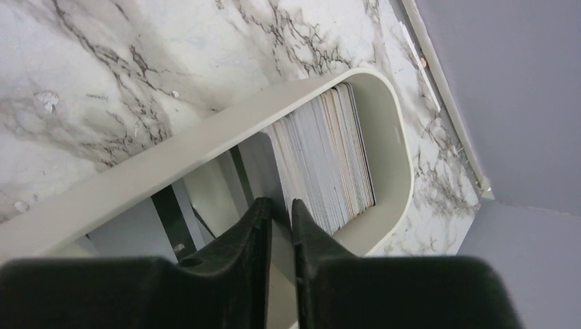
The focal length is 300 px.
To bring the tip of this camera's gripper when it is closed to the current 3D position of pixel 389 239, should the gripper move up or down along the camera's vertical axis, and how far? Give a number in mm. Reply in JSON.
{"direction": "down", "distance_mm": 59}

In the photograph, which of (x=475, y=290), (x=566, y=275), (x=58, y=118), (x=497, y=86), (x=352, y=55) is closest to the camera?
(x=475, y=290)

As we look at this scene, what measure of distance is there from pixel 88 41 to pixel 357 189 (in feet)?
0.549

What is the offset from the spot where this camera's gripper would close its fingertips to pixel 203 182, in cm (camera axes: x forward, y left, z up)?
(3.6, 5.0, 0.9)

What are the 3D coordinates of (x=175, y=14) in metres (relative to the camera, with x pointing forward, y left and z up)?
(0.169, 0.067, 0.087)

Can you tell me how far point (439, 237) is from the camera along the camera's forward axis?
0.379 metres

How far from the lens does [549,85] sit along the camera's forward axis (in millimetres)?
278

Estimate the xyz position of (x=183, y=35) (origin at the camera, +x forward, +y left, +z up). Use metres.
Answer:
(0.173, 0.064, 0.077)

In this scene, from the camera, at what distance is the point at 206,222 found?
0.191 meters

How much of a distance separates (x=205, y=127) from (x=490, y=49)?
286 millimetres

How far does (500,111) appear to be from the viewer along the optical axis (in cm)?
33.5

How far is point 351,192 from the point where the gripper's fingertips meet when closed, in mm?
54

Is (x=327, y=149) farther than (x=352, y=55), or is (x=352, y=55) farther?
(x=352, y=55)

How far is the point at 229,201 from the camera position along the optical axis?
197 mm

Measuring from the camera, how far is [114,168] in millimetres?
155

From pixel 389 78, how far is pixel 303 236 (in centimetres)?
23.3

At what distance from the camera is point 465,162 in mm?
395

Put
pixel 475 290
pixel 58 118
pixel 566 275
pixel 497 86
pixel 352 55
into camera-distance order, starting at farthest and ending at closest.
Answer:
pixel 566 275
pixel 497 86
pixel 352 55
pixel 58 118
pixel 475 290

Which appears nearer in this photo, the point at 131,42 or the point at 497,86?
the point at 131,42

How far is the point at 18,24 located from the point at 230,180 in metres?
0.124

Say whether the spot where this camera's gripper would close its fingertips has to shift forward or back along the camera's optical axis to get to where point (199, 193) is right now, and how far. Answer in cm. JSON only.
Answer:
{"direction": "forward", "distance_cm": 3.5}

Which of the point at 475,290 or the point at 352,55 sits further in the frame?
the point at 352,55

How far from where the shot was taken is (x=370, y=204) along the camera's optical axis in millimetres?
194

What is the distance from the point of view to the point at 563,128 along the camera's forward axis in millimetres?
304

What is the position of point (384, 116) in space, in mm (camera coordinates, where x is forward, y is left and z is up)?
(172, -53, 29)

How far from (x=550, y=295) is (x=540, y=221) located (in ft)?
0.339

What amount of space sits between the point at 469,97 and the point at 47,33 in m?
0.386
